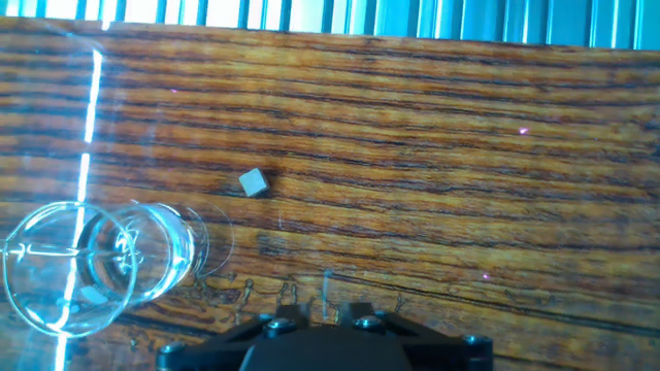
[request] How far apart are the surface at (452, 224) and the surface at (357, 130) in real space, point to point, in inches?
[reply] around 4.8 inches
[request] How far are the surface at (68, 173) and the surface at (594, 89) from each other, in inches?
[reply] around 19.4 inches
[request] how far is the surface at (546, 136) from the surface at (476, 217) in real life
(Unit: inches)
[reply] around 3.8 inches
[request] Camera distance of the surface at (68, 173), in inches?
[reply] around 17.5 inches
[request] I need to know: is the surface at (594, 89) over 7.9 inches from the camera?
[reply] yes
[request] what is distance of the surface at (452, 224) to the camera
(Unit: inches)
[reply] around 16.6 inches
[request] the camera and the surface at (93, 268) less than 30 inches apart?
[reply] yes
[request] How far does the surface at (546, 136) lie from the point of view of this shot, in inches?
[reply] around 16.6 inches
